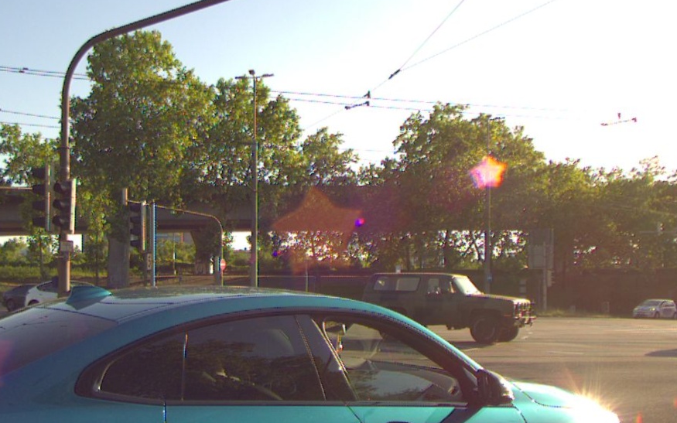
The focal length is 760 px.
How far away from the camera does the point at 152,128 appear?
49.3m

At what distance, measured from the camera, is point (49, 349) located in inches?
97.2

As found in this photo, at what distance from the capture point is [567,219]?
70924 mm

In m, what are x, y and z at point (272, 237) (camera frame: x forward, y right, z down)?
(79.17, -6.88, 2.58)

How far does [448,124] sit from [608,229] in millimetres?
15887

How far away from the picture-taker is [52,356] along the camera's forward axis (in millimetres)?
2445

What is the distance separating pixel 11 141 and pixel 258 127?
17508 mm

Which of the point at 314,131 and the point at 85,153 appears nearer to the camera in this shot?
the point at 85,153

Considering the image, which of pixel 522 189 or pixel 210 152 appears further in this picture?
pixel 522 189

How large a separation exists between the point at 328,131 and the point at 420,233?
52.0 feet

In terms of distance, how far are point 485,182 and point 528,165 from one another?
408 centimetres

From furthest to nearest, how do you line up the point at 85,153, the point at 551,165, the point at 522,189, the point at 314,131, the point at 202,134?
the point at 314,131
the point at 551,165
the point at 522,189
the point at 202,134
the point at 85,153

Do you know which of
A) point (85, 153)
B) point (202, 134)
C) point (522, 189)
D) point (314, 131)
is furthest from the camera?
point (314, 131)

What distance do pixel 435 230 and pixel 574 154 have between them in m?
14.7

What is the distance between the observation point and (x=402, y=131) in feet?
258

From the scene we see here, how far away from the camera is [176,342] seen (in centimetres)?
269

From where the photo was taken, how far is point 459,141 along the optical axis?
71.0 m

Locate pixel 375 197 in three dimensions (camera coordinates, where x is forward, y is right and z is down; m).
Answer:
(75.99, 3.25, -1.19)

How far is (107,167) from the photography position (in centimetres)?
4759

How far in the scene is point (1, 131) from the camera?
165 feet

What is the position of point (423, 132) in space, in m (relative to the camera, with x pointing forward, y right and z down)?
(73.09, 7.28, -6.75)

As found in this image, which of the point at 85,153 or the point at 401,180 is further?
the point at 401,180

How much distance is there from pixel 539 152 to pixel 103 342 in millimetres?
85539
